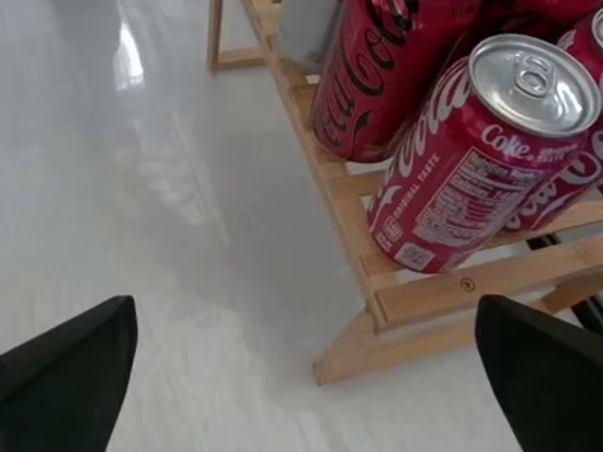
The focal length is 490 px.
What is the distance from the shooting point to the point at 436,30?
0.777ft

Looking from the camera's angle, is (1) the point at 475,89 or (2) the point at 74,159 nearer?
(1) the point at 475,89

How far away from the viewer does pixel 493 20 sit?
283mm

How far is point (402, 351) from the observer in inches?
17.56

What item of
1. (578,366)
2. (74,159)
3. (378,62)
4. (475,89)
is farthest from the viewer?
(74,159)

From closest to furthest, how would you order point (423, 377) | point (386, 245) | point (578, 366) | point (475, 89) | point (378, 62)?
point (578, 366)
point (475, 89)
point (378, 62)
point (386, 245)
point (423, 377)

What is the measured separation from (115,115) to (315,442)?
0.387 meters

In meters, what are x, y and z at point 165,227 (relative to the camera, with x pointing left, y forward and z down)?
(0.132, 0.469, 0.002)

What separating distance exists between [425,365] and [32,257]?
0.367 m

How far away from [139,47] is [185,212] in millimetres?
238

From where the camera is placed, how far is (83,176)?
0.479 meters

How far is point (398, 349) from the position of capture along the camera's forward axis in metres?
0.445

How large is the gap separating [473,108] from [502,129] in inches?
0.54

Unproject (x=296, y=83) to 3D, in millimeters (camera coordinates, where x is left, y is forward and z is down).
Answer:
(4, 356, -101)

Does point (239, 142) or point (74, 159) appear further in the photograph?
point (239, 142)

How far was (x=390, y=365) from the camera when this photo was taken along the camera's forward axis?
17.25 inches

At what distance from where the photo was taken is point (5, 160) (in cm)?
47.1

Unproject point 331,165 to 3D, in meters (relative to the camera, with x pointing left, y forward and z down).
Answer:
(-0.019, 0.324, -0.039)

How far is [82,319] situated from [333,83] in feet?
0.750

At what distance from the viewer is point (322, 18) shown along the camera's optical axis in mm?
316

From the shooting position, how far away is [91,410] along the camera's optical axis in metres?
0.081

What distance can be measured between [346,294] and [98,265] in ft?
0.757

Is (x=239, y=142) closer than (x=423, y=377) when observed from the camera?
No
